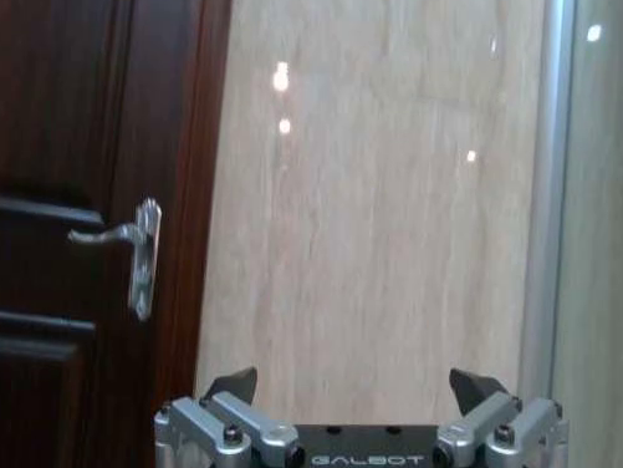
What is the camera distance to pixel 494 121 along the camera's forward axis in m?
0.66

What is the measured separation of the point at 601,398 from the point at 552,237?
225 mm

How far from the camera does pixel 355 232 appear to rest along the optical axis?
63.8 centimetres

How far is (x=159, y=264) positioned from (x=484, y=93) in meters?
0.59

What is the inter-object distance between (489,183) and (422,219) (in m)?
0.12

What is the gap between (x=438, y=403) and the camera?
2.059ft

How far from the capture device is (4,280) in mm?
704

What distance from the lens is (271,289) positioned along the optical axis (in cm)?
63.0

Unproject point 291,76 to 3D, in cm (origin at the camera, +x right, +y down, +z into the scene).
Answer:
(-3.0, -18.8, 65.0)

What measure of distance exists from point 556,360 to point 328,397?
1.161 ft

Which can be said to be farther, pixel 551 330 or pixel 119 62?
pixel 119 62

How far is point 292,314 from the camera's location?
62.8cm

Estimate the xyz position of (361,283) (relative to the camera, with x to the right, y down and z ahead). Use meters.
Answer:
(0.080, 0.058, 0.634)

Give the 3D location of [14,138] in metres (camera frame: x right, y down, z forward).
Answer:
(-0.499, -0.120, 0.709)

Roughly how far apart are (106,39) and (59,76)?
9.2 cm

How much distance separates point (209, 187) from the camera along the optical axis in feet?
2.01

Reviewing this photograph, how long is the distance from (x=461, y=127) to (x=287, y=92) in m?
0.29

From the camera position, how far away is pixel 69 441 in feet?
2.26

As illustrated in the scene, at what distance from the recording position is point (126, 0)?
0.73m
